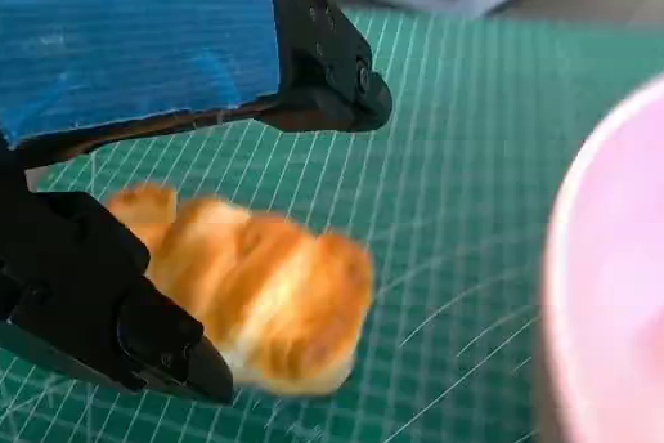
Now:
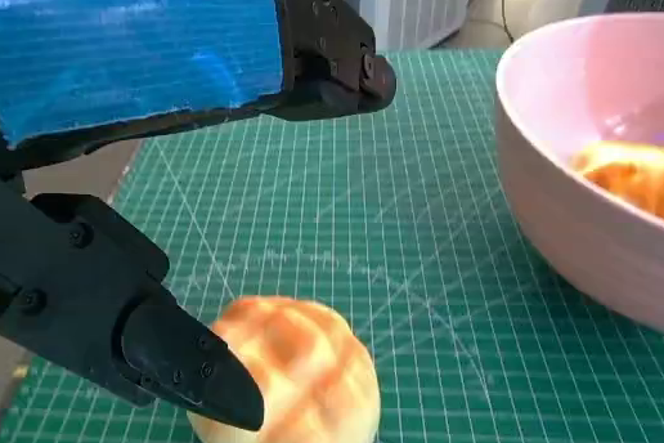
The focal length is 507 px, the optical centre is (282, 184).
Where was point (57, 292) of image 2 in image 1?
on the gripper
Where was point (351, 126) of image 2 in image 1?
[366, 136]
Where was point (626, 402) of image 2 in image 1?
out of view
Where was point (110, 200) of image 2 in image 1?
hidden
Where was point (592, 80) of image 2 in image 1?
out of view
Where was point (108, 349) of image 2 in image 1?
on the gripper
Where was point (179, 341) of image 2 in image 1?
on the gripper
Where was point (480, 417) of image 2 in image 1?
out of view
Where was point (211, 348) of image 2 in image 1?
on the gripper
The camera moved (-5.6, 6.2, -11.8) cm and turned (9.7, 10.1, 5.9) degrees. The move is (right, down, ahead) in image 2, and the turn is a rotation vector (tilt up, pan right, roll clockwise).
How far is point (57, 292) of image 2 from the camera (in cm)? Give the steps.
Match in image 1: it moves with the camera, so can't triangulate
Estimated depth ~ 7.7 cm
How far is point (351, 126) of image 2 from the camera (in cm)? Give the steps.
Match in image 1: (366, 136)
Lens distortion: small
Without the rotation = (366, 136) rotated by (-9.7, -10.1, -5.9) degrees = (275, 219)
Parallax in y = 219 - 126 = 93 px
Pixels from centre = 219 - 184 = 35 px
Depth = (focal length * move down - pixels from centre * move ahead) / parallax = (507 * 6.2 - 35 * (-11.8)) / 93 = (3143.4 - (-413)) / 93 = 3556.4 / 93 = 38.2 cm
